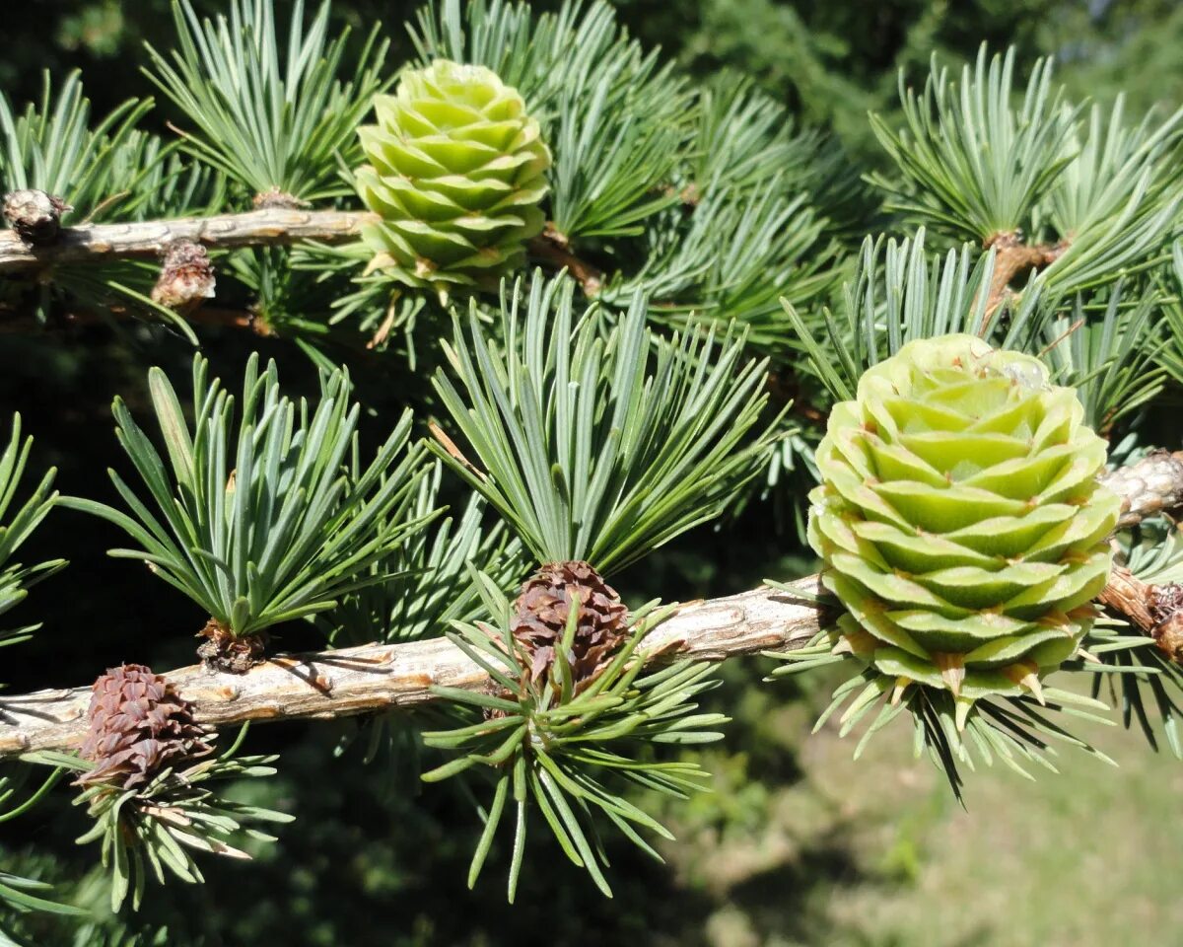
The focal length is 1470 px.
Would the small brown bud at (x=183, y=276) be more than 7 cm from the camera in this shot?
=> Yep
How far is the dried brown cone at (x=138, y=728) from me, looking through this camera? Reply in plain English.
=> The depth is 12.6 cm.
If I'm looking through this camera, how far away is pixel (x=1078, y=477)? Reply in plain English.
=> It's 12.2 cm away.
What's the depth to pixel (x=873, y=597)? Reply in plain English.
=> Pixel (x=873, y=597) sits about 12.7 cm away.
